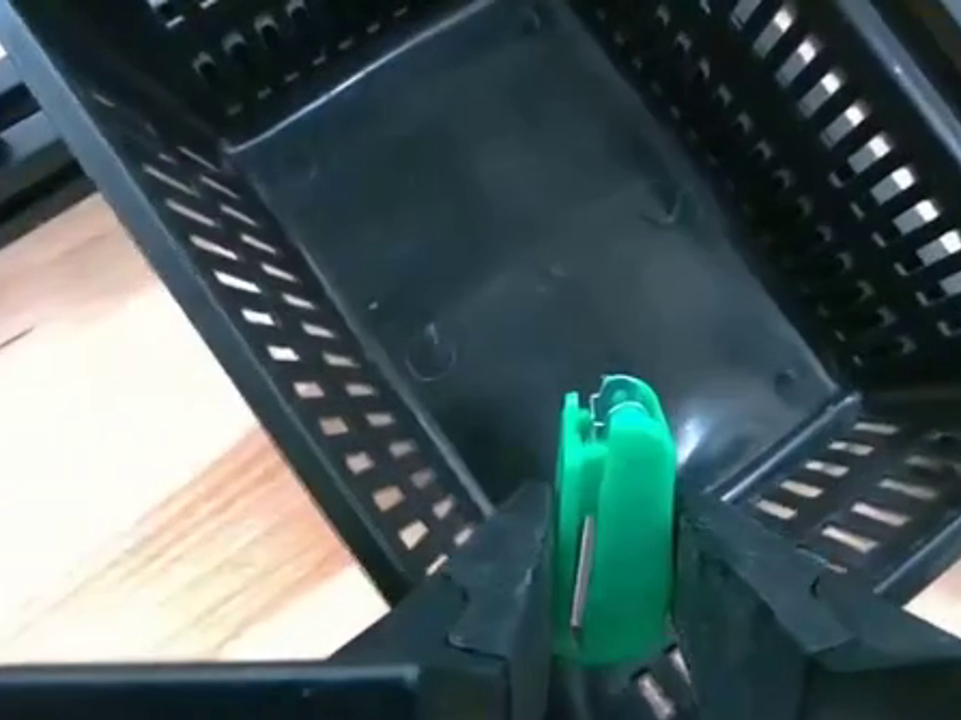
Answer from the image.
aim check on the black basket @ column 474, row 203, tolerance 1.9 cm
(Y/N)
N

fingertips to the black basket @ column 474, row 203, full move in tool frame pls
left: 2.6 cm / up: 4.0 cm / forward: 6.3 cm

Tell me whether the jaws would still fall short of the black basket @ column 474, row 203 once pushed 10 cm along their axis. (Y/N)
N

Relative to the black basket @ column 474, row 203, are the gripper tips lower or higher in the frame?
lower

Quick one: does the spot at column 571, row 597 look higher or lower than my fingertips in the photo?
lower

